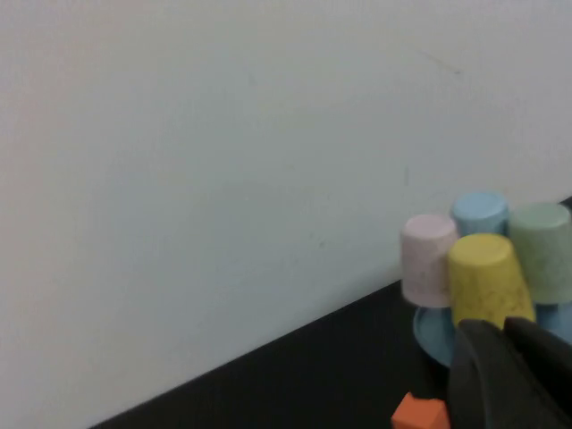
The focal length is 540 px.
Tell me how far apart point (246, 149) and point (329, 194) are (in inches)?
5.21

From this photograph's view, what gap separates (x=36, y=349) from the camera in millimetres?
634

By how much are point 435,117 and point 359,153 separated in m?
0.119

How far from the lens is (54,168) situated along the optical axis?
0.574 meters

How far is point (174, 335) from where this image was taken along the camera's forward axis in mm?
697

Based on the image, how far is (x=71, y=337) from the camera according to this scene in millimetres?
645

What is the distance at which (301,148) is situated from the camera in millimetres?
673

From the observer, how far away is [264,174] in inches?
26.23

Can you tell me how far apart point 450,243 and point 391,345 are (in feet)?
0.633

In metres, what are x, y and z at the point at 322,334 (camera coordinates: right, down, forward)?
(0.048, 0.163, 0.766)

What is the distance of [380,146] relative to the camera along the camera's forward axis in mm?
714

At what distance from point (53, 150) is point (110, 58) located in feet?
0.368

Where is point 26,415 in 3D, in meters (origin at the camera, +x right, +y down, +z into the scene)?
(-0.314, 0.235, 0.658)

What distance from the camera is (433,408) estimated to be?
1.756 ft

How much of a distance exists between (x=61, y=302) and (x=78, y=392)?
127 millimetres

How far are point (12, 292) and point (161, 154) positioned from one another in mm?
222

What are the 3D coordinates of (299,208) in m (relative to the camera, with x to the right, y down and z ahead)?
(0.015, -0.014, 0.701)

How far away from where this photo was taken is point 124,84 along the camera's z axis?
57.2cm
